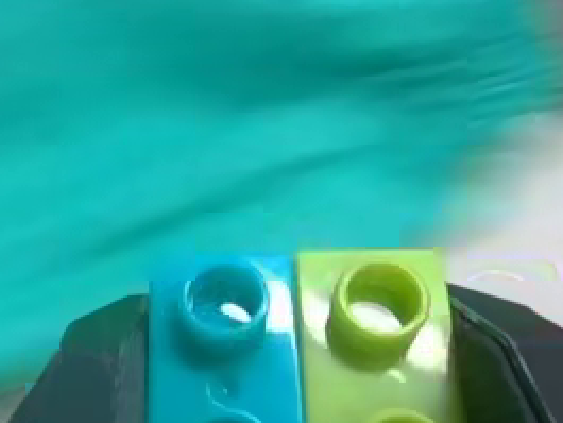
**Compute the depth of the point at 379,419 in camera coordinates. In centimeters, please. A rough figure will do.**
That's 8cm.

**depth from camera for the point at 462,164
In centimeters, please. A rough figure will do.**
I'd estimate 20cm.

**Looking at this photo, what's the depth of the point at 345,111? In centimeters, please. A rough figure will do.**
Estimated at 21cm.

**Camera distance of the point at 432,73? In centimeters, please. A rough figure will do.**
Roughly 20cm.

